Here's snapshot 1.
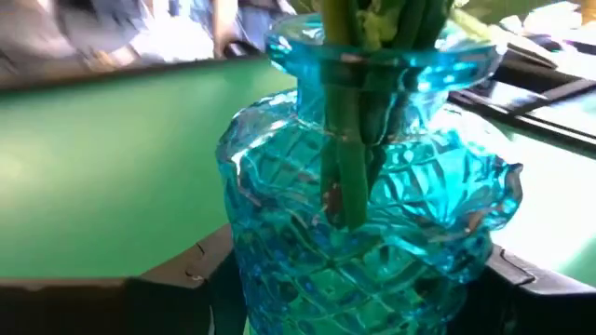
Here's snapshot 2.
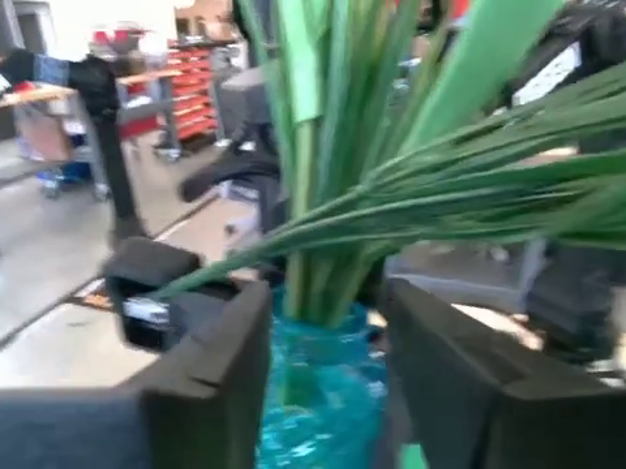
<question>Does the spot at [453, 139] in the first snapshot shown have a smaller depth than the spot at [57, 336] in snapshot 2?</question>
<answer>yes</answer>
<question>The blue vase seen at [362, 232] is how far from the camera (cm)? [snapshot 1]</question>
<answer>around 5.8 cm</answer>
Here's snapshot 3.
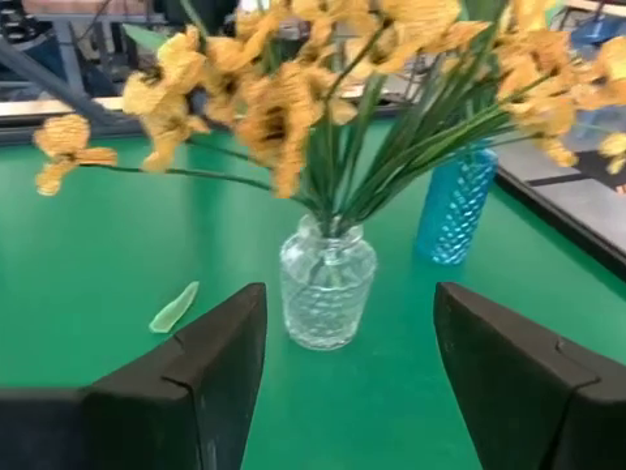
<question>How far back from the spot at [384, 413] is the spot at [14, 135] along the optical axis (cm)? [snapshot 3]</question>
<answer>around 28.7 cm</answer>
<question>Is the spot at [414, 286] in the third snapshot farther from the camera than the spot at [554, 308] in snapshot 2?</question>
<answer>no</answer>
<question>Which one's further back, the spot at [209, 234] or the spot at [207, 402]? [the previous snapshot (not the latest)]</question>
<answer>the spot at [209, 234]</answer>
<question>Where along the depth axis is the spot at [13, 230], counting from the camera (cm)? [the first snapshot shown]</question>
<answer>around 20.8 cm</answer>
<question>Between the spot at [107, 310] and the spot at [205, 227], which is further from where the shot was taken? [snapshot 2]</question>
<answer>the spot at [205, 227]</answer>
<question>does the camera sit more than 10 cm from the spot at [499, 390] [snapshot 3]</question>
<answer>no</answer>
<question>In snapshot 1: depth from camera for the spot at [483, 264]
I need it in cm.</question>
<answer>around 6.4 cm</answer>
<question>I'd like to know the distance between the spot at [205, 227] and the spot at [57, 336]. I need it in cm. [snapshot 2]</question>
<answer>around 141.2 cm</answer>
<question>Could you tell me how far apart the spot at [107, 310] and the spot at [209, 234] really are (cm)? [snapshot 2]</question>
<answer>around 106.5 cm</answer>
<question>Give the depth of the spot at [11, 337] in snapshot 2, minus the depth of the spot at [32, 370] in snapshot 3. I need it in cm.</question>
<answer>173.3 cm</answer>
